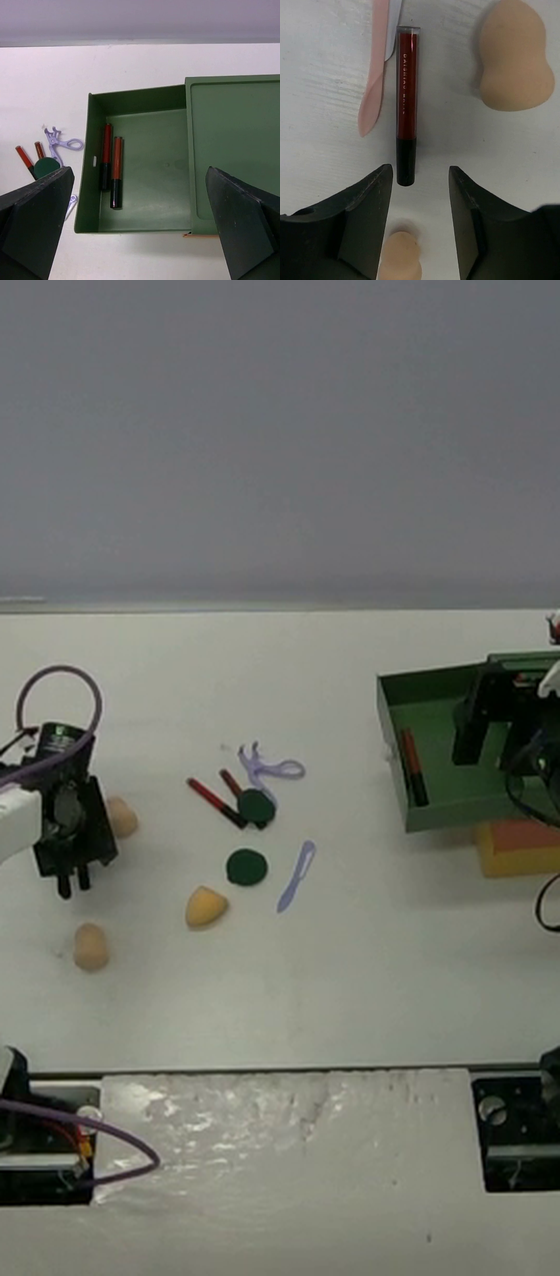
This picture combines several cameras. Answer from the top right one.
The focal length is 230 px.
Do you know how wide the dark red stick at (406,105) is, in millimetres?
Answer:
12 mm.
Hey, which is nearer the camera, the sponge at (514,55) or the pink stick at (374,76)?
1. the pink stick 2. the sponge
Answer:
2.
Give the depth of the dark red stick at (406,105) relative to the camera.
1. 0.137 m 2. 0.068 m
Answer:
1.
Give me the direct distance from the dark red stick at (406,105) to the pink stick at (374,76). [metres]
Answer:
0.026 m.
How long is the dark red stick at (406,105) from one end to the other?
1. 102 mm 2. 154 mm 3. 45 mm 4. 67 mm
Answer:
1.
